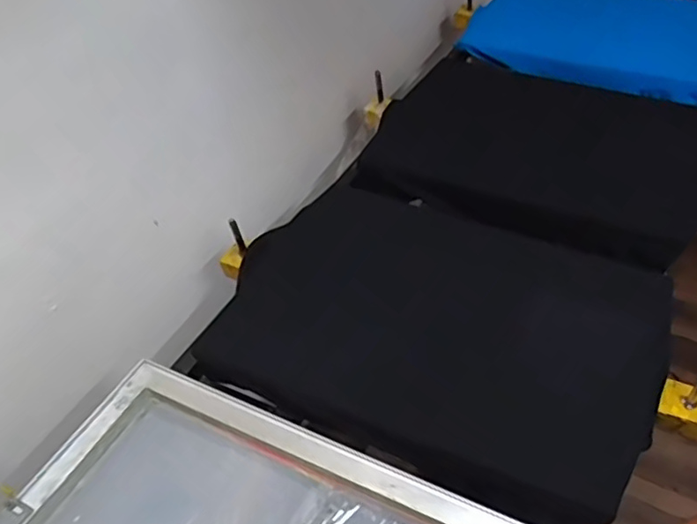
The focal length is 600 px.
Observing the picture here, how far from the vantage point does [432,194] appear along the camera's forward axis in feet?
3.665

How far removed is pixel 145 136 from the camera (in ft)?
3.236

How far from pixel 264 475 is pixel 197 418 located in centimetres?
12.1

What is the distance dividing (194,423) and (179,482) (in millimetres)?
77

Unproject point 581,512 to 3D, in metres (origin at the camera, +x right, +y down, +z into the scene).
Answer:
(0.272, 0.293, 0.651)

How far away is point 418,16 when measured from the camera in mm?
1553

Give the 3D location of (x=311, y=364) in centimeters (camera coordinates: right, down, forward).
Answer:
(-4.4, 13.0, 75.8)

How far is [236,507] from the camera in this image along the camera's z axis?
0.712 meters

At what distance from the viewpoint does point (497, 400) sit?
27.90 inches

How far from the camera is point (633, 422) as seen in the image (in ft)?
2.386

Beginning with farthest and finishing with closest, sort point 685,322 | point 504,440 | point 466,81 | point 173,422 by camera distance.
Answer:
point 685,322, point 466,81, point 173,422, point 504,440

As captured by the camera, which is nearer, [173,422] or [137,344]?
[173,422]

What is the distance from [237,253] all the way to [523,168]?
2.380 ft

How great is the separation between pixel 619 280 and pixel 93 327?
31.88 inches

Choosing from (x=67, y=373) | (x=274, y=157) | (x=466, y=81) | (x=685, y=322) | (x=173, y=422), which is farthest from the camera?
(x=685, y=322)

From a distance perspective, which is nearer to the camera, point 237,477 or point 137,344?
point 237,477

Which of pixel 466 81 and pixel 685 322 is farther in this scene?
pixel 685 322

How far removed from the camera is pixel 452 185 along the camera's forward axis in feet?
3.602

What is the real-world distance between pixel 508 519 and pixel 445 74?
1124 mm

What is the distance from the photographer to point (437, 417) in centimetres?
68.8

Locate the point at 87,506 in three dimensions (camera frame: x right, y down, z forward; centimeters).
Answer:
(-30.4, 29.1, 73.9)

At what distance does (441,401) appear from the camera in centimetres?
68.2

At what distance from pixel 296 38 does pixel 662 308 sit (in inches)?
43.35
